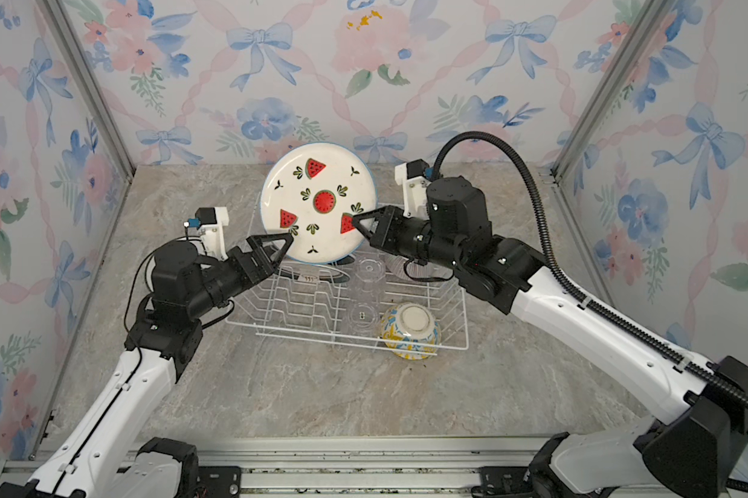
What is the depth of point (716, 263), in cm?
77.7
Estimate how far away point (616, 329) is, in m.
0.464
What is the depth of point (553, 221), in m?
1.122
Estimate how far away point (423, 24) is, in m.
0.948
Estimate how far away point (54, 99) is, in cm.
92.6
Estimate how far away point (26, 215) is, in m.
0.824
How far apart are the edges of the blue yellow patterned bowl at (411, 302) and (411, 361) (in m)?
0.111
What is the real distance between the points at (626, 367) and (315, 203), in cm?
47.3
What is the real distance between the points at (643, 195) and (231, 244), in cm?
91.0
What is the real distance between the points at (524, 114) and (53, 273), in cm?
113.6
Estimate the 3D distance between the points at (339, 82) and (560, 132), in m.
0.595
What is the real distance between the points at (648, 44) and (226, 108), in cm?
93.2
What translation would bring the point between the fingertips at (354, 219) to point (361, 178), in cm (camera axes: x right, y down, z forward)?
1.0, -6.7, 0.0
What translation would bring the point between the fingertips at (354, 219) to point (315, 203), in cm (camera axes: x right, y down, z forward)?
-6.4, -2.6, 2.2
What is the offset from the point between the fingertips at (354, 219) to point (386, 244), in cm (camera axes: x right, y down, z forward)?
3.8, 3.5, -9.8
